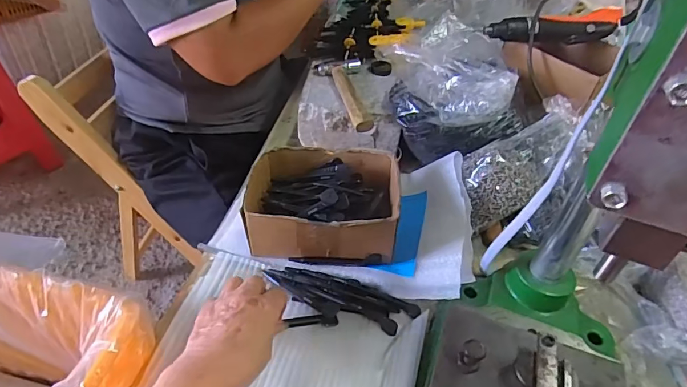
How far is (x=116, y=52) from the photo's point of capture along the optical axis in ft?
2.19

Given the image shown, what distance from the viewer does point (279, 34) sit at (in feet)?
1.93

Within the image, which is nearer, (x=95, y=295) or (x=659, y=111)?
(x=659, y=111)

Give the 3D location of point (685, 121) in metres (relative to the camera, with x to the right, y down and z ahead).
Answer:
(0.138, -0.029, 0.179)

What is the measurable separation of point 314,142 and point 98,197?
2.956 ft

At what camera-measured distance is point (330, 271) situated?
0.47 metres

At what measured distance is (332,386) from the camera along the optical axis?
1.275 ft

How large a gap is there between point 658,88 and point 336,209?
33.9cm

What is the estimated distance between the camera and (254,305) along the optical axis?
358 mm

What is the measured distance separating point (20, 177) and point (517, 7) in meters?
1.31

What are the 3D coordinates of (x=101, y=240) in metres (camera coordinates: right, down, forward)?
(-0.617, 0.120, 1.126)

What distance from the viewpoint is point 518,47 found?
619mm

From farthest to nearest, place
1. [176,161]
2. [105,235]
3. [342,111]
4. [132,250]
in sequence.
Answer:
[105,235], [132,250], [176,161], [342,111]

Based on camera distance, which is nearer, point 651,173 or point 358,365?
point 651,173

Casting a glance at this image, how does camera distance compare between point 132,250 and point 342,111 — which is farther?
point 132,250

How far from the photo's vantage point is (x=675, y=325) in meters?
0.41

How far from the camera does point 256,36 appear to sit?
1.893 ft

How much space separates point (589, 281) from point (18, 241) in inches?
27.45

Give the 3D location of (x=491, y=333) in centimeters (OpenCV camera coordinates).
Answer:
(12.8, 12.1, 38.3)

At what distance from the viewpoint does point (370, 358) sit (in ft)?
1.33

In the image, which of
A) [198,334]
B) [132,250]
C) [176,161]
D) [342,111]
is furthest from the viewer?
[132,250]

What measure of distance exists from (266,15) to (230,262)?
32.1 centimetres

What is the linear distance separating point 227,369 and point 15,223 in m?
1.12
